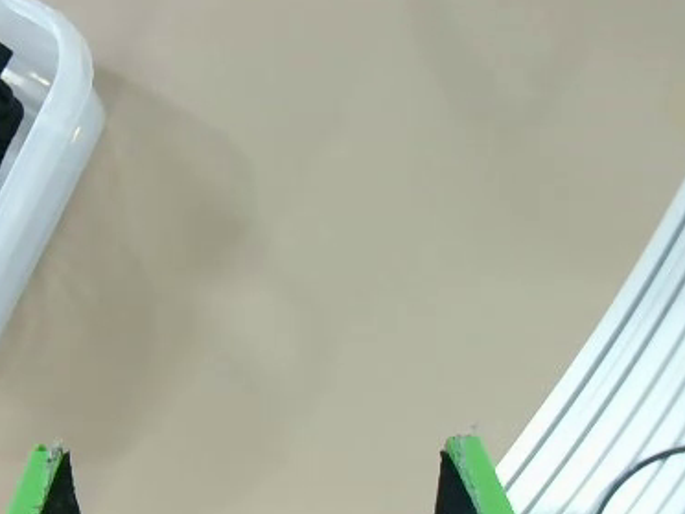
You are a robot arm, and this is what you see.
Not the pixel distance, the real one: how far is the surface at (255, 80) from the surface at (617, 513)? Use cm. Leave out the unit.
48.9
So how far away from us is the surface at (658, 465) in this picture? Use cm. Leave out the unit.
56.1
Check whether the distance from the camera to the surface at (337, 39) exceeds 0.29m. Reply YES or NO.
YES
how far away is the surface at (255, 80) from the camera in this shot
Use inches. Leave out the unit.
16.2
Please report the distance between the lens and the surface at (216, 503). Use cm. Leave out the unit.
39.8
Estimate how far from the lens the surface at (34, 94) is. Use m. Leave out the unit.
0.398
